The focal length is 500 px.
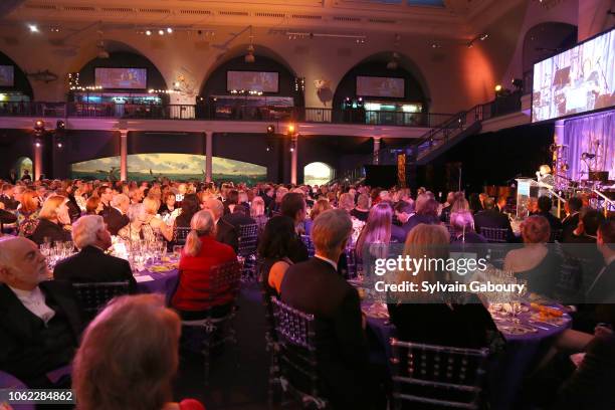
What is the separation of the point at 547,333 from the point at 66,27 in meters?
25.8

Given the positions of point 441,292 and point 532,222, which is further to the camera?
point 532,222

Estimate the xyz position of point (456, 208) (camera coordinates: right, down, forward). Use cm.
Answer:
(194, 5, 646)

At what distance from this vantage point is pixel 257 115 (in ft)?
73.3

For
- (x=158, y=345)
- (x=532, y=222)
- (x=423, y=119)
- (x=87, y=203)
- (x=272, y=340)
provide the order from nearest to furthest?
(x=158, y=345) → (x=272, y=340) → (x=532, y=222) → (x=87, y=203) → (x=423, y=119)

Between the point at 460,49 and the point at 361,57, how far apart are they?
5.11m

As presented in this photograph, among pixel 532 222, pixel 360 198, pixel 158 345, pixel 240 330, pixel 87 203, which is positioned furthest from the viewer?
pixel 360 198

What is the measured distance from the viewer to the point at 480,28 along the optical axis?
22.8 metres

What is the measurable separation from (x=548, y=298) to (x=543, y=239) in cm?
48

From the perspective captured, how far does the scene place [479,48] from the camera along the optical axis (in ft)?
79.3

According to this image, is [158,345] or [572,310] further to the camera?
[572,310]

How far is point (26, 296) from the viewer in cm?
270

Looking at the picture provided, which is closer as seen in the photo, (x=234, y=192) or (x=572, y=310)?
(x=572, y=310)

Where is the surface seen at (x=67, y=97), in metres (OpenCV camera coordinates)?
(-11.88, -5.30, 24.61)

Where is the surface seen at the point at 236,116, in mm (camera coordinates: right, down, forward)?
(-3169, -3979, 22219)

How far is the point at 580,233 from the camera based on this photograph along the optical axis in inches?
208

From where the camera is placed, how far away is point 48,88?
24.1 m

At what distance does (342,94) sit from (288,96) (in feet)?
9.56

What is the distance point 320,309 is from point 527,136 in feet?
52.0

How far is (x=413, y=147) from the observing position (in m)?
20.4

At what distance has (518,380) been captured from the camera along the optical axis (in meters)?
3.18

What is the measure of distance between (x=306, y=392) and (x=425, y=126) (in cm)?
2146

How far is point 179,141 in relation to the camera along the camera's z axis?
81.5 feet
